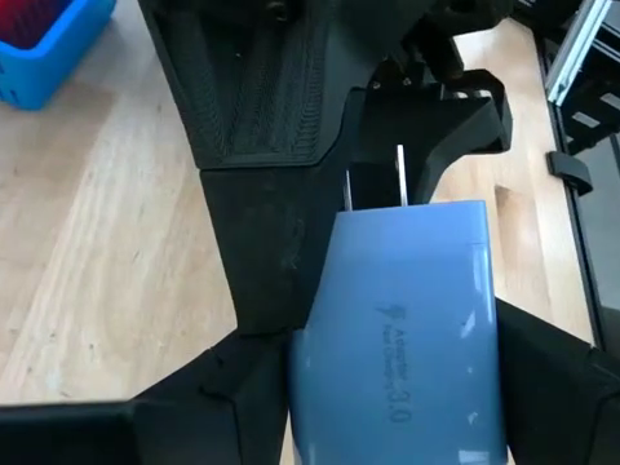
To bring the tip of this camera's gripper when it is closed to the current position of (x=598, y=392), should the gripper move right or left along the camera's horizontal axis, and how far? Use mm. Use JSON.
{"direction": "right", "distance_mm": 23}

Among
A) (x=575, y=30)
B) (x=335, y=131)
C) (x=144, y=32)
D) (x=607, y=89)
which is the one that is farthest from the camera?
(x=607, y=89)

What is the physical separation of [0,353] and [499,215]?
321 millimetres

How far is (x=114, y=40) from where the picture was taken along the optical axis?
0.26 m

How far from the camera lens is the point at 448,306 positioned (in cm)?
8.3

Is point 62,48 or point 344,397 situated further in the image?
point 62,48

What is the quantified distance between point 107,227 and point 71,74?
93 millimetres

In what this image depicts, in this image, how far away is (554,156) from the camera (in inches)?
14.81

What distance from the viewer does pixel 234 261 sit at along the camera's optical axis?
0.08m

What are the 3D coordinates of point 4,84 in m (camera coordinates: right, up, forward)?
(-0.139, 0.068, 0.203)

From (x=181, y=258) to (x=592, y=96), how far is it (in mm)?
574

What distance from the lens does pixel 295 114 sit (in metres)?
0.08

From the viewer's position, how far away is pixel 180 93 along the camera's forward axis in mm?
86

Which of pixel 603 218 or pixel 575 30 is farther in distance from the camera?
pixel 603 218

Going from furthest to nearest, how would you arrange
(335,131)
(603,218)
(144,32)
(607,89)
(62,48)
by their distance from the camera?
(603,218)
(607,89)
(144,32)
(62,48)
(335,131)

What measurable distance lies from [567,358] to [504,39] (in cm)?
46.8

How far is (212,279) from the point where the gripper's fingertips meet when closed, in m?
0.14

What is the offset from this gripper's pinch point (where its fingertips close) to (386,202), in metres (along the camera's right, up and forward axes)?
(0.002, 0.028, 0.006)

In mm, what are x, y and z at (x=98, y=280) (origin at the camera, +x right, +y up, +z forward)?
(-99, -23, 204)

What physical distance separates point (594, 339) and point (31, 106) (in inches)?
15.90

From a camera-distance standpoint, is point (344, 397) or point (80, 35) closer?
point (344, 397)

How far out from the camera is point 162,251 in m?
0.22

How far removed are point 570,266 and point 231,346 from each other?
0.35 m

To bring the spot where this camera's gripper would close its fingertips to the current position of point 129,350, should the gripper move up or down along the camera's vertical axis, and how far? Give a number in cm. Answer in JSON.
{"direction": "down", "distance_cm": 3.4}

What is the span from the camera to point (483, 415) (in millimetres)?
80

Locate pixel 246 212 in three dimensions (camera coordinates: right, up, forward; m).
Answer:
(-0.012, 0.004, 0.080)

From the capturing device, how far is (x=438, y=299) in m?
0.08
